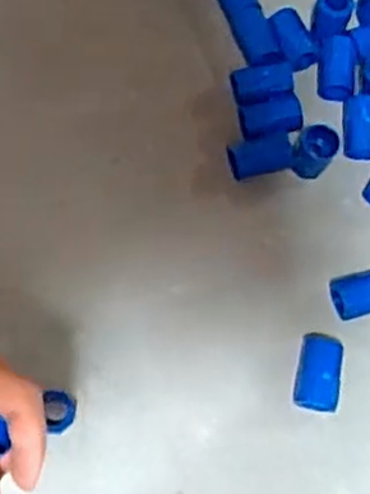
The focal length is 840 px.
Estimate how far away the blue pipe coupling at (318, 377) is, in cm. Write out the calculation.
Endpoints: (323, 334), (313, 411)
Actual size ≈ 4.5 cm
Size in pixels = √((323 - 313)² + (411 - 334)²) = 78 px
Depth = focal length × actual size / size in pixels = 840 × 4.5 / 78 = 48.5 cm
